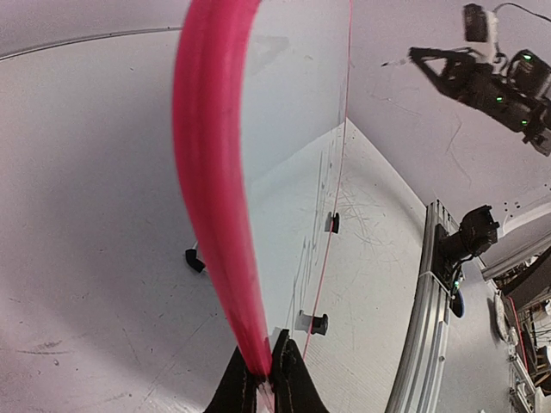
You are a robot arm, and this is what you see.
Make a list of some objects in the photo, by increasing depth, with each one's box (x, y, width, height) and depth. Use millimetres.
small black plastic knob: [311, 314, 18, 22], 298 mm
silver aluminum rail: [386, 201, 72, 212], 332 mm

